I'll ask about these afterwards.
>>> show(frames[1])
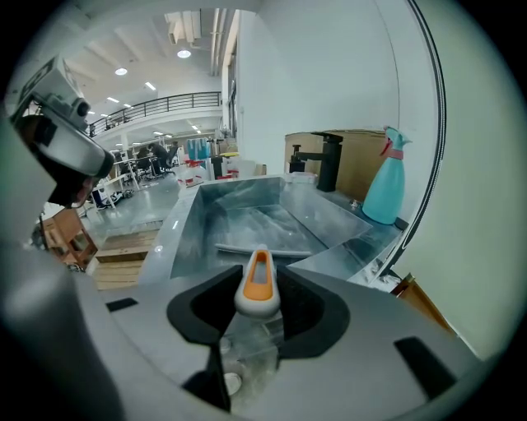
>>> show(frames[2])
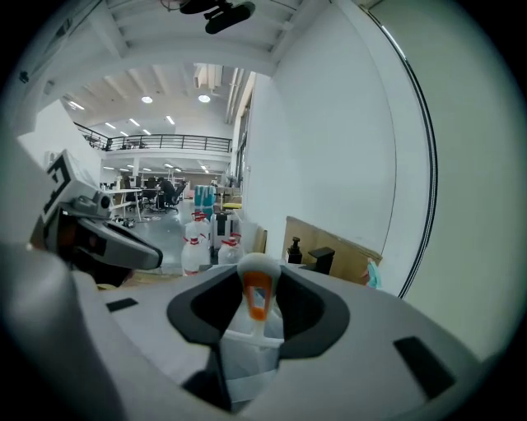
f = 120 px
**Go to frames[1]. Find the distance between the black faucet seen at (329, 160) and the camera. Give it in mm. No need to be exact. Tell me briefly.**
Maybe 324 millimeters.

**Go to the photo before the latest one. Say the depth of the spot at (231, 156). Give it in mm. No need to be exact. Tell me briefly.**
Maybe 2037 millimeters.

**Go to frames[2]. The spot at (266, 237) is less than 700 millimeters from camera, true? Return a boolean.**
False

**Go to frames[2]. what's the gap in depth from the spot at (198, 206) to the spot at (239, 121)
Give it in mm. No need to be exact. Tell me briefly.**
Looks like 2438 millimeters.

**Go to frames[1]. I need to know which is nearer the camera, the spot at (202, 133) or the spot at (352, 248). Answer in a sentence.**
The spot at (352, 248) is in front.

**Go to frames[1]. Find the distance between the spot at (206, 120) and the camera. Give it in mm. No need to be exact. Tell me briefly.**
Looks like 4559 millimeters.

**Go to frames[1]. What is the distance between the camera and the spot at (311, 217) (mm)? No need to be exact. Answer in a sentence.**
It's about 376 millimeters away.

